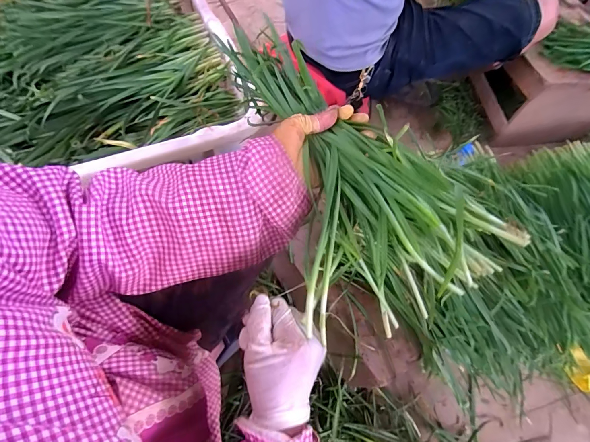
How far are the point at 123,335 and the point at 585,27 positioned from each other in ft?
4.372

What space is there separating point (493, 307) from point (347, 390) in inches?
13.30

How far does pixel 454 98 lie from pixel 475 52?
0.400 meters

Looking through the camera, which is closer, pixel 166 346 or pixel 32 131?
pixel 166 346

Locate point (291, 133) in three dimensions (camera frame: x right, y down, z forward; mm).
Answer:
(-4, -93, 341)

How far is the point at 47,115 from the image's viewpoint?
1.700 feet

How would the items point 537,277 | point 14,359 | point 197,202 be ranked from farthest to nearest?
1. point 537,277
2. point 197,202
3. point 14,359

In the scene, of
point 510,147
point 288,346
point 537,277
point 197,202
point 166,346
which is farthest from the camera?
point 510,147

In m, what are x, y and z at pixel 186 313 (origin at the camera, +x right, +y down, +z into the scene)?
(-0.137, 0.117, 0.403)

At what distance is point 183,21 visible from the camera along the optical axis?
600 millimetres

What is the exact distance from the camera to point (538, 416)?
0.672m

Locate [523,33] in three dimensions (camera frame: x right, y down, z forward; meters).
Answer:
(0.507, -0.417, 0.708)

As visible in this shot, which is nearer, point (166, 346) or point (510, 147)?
point (166, 346)

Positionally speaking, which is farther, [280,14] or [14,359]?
[280,14]

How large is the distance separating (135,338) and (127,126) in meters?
0.333

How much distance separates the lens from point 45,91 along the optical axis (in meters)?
0.528

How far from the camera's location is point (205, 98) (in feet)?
1.775

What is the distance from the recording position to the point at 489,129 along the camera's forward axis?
41.90 inches

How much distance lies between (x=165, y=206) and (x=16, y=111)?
42.1cm

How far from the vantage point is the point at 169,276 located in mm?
341

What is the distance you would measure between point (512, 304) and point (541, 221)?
0.176 metres

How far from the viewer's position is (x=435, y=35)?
2.457 feet

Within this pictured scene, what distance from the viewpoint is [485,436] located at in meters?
0.649
